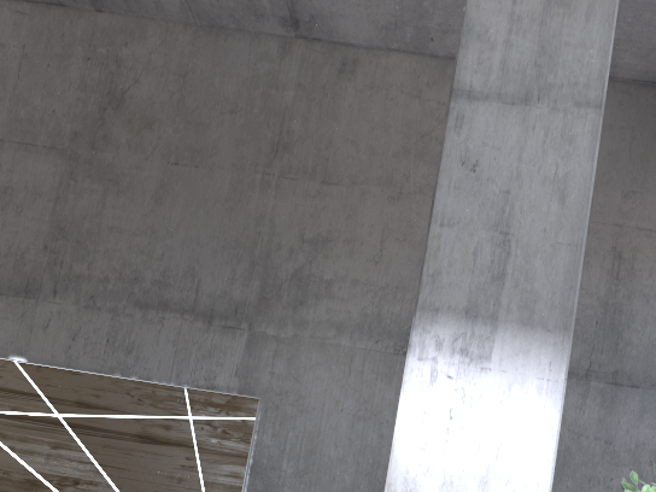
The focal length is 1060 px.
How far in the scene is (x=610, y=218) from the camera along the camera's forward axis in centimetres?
633

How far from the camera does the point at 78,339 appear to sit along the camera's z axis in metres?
6.41

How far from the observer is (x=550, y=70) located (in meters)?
2.90

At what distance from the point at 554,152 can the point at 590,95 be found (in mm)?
185

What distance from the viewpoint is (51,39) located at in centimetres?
713

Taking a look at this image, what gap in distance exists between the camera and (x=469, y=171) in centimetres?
282

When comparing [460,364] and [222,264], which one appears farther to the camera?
[222,264]

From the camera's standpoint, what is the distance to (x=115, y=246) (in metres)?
6.60

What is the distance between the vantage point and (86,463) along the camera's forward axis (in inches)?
240

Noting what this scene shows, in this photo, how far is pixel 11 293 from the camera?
6557mm

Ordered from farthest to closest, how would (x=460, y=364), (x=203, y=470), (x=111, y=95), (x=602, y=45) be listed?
(x=111, y=95) > (x=203, y=470) > (x=602, y=45) > (x=460, y=364)

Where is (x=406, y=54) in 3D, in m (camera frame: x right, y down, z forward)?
(0.50, -1.15, 6.85)

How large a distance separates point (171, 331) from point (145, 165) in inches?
41.8

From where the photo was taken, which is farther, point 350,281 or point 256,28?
point 256,28

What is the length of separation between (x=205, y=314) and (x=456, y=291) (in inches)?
151

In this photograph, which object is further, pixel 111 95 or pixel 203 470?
pixel 111 95

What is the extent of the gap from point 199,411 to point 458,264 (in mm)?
3695

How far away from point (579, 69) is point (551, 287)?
61 cm

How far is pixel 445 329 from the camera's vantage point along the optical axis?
2.67m

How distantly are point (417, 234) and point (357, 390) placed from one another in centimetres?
101

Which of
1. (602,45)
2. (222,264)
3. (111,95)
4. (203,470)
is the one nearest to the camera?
(602,45)

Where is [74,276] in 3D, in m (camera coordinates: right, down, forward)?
(-1.51, 0.20, 6.56)

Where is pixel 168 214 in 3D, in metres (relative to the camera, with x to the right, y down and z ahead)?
(-0.95, -0.18, 6.64)
